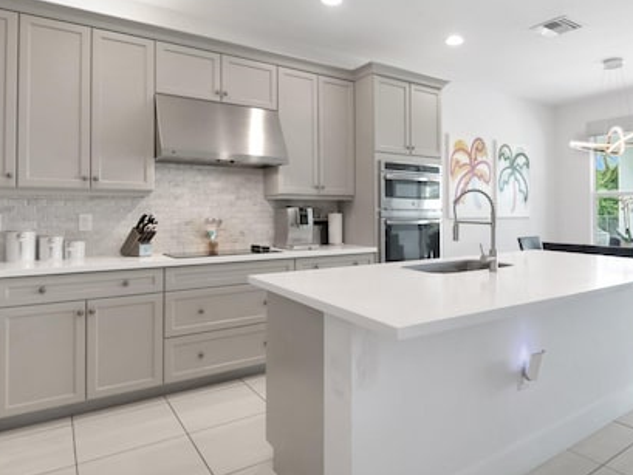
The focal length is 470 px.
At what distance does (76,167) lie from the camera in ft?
10.4

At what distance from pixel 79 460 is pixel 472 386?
1894 mm

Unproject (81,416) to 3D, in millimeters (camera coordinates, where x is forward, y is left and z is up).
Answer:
(2976, 1325, -1020)

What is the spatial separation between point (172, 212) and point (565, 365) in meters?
2.89

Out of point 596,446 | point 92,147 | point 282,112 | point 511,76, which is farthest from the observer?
point 511,76

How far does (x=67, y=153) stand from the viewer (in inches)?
124

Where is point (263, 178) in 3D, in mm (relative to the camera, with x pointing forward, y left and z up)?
(4084, 433, 514)

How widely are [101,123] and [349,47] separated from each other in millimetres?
2169

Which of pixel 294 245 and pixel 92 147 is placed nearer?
pixel 92 147

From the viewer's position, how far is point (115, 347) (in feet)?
9.92

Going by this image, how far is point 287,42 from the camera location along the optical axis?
4.08 m

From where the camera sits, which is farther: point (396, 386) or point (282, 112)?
point (282, 112)

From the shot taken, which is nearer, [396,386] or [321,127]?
[396,386]

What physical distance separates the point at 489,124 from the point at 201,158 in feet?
11.9

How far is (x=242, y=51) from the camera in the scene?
3.61m

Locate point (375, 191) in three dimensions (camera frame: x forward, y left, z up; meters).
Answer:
(3.94, -0.51, 0.40)

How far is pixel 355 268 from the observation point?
7.98ft

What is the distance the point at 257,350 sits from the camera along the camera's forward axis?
344 cm

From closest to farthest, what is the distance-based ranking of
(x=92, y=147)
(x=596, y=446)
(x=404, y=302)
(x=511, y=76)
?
1. (x=404, y=302)
2. (x=596, y=446)
3. (x=92, y=147)
4. (x=511, y=76)

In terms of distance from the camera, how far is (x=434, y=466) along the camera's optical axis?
1806 millimetres

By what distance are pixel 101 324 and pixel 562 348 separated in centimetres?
258

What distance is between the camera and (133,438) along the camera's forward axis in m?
2.66

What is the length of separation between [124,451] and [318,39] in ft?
10.8
